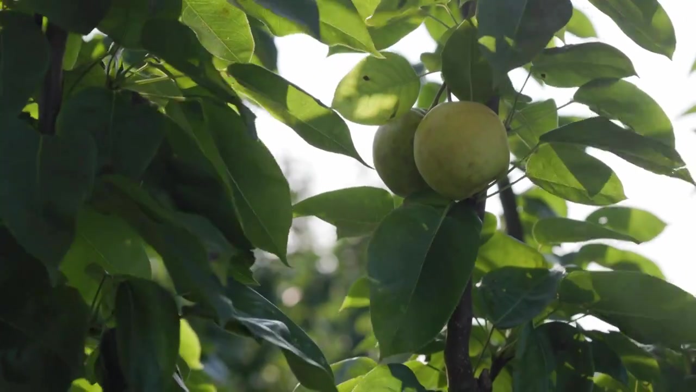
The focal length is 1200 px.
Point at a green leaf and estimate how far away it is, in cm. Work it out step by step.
Position in the image: (241, 171)
Edges: (196, 102), (286, 262)
Apparent size = √((286 - 196)² + (262 - 102)²) = 184 px
Actual size ≈ 12.0 cm
Depth = focal length × actual size / apparent size = 1200 × 12.0 / 184 = 78.3 cm
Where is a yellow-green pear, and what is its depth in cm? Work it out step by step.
Position in the image: (461, 148)
Edges: (437, 191), (485, 105)
Apparent size = √((485 - 437)² + (191 - 105)²) = 98 px
Actual size ≈ 7.0 cm
Depth = focal length × actual size / apparent size = 1200 × 7.0 / 98 = 85.7 cm
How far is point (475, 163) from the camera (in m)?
0.844
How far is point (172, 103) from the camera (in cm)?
78.8
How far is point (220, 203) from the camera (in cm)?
76.8
